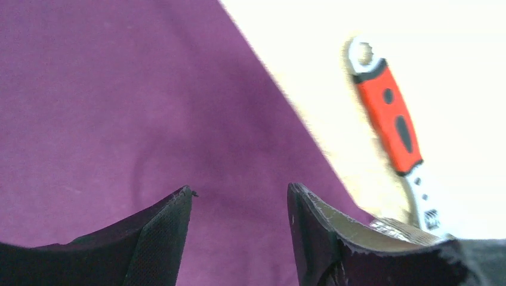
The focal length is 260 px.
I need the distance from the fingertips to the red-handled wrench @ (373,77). That's about 5.8 inches.
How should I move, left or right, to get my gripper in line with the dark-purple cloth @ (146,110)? Hmm, left.
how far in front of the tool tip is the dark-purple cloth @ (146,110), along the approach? Roughly 2.1 inches.
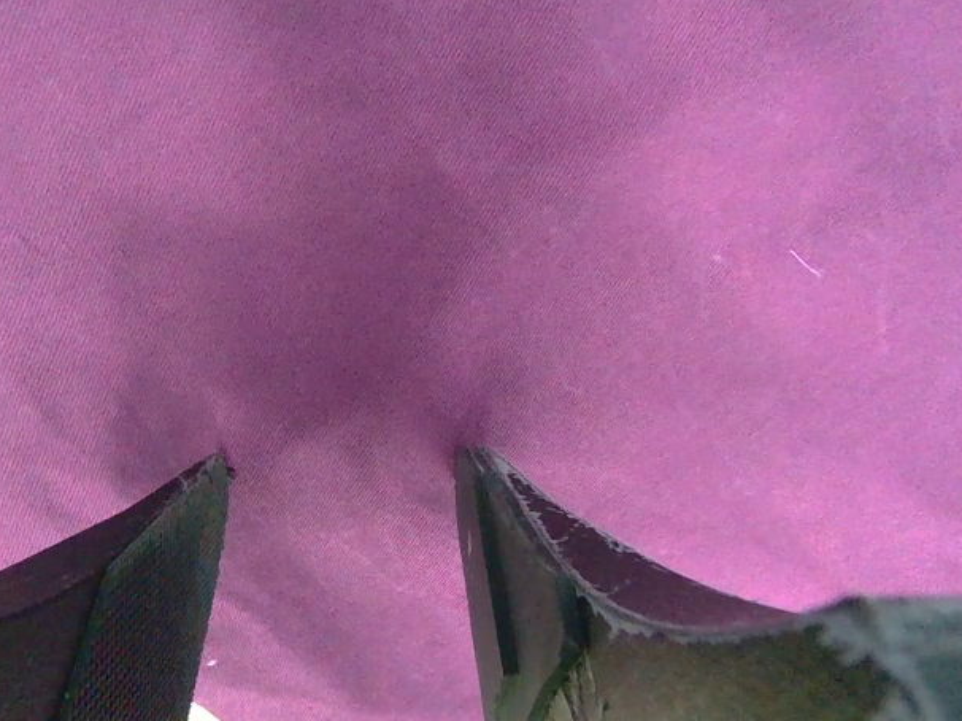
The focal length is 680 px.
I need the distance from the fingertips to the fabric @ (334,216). That's about 2.0 inches.
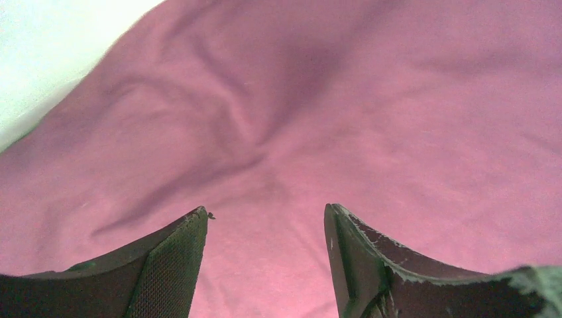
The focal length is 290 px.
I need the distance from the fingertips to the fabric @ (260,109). That's about 3.6 inches.
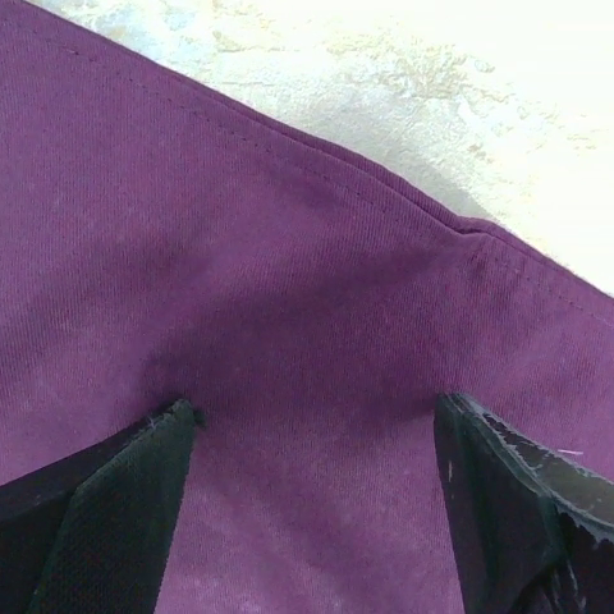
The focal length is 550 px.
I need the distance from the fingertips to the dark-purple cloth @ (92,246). That's about 2.8 inches.
